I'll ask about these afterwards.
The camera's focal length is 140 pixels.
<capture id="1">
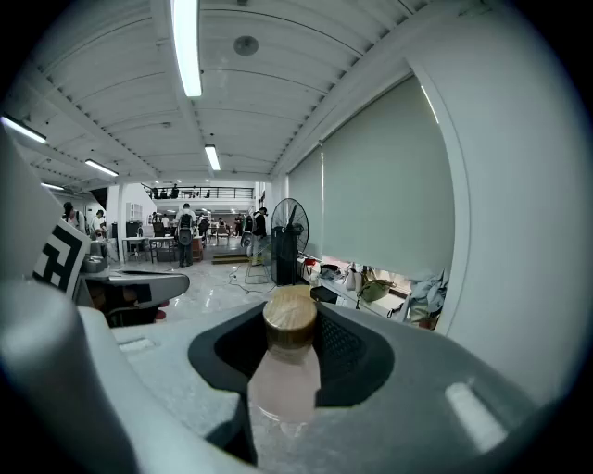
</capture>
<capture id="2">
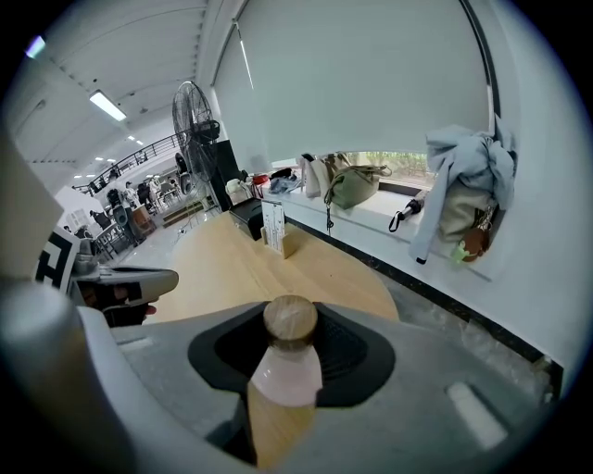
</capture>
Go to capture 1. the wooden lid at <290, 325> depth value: 0.08 m.
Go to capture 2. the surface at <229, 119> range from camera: 1.77 m.
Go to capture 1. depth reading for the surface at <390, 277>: 1.45 m.
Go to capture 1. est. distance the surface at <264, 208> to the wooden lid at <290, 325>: 3.70 m.
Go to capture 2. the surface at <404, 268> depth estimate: 0.59 m.
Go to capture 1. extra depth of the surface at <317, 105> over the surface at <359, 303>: 0.34 m.
